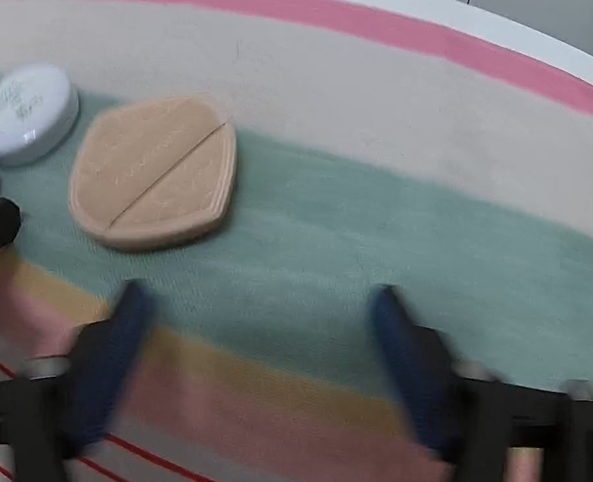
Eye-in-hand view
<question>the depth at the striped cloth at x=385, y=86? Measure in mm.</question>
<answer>176 mm.</answer>
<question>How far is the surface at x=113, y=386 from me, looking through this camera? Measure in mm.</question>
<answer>80 mm.</answer>
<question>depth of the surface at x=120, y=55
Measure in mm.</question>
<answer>178 mm.</answer>
